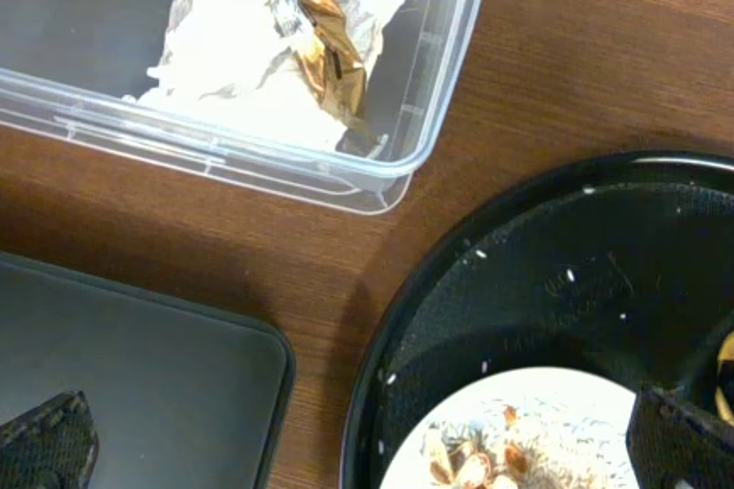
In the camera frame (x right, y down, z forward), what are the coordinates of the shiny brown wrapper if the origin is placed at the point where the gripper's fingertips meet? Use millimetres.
(-31, -149, 201)

